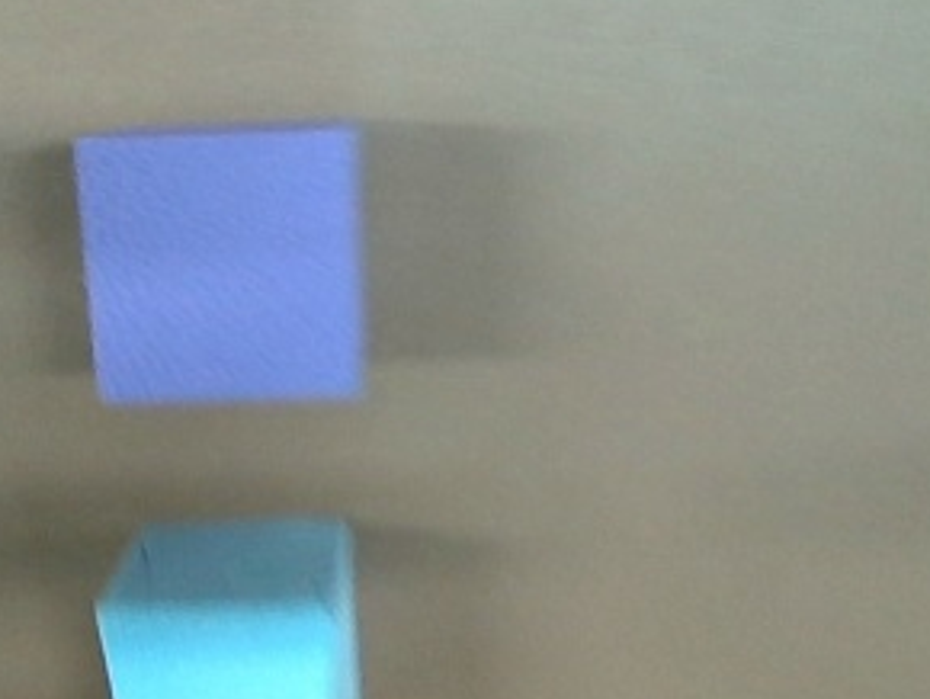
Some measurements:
The width across the blue block at (x=219, y=235) works out to 2.4 inches.
The distance from the camera to the blue block at (x=219, y=235) comes out to 11.0 inches.
